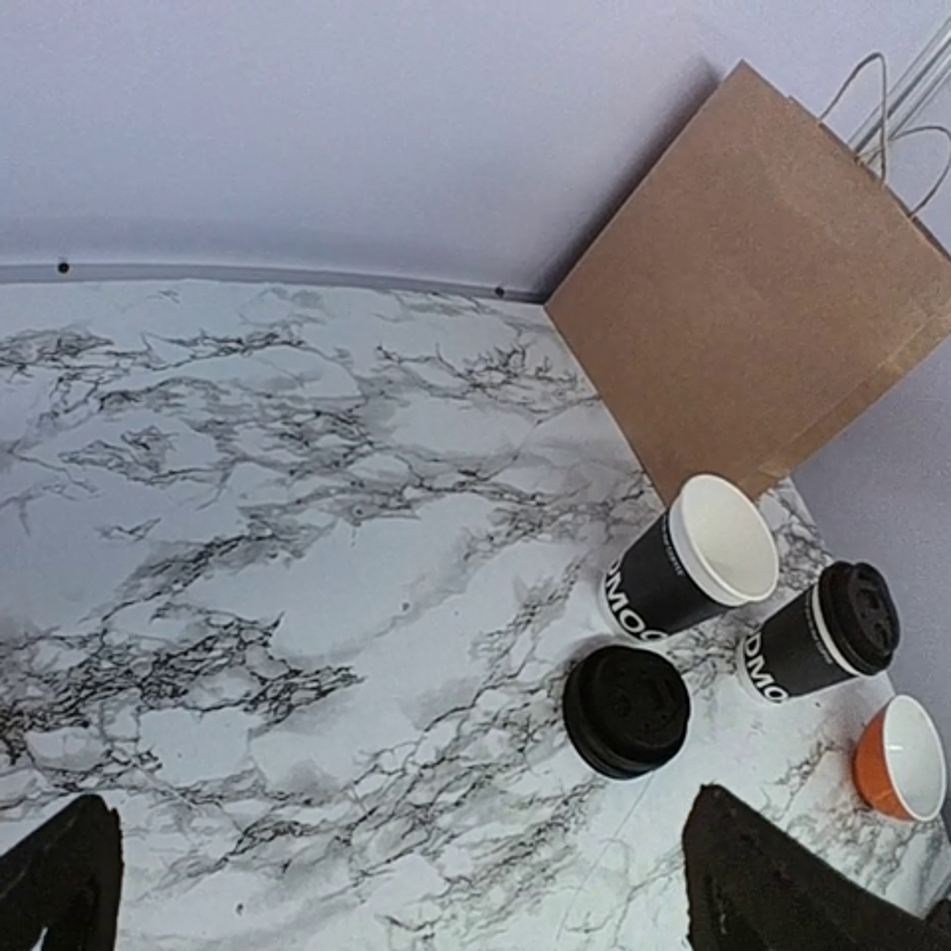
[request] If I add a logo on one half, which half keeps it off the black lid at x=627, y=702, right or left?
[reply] left
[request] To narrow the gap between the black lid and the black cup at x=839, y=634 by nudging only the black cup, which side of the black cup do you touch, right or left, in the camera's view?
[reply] right
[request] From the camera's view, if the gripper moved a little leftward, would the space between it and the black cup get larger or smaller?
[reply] larger
